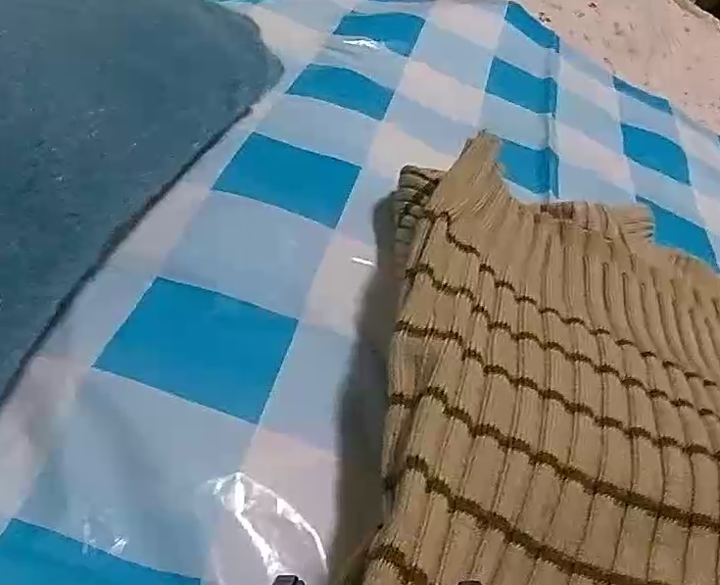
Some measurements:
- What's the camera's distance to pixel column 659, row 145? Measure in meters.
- 0.530 m.
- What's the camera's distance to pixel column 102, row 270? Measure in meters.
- 0.260 m.
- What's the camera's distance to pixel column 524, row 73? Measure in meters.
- 0.529 m.
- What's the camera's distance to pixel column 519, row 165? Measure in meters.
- 0.427 m.
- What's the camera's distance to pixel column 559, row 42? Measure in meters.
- 0.595 m.
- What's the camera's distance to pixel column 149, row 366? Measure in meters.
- 0.228 m.
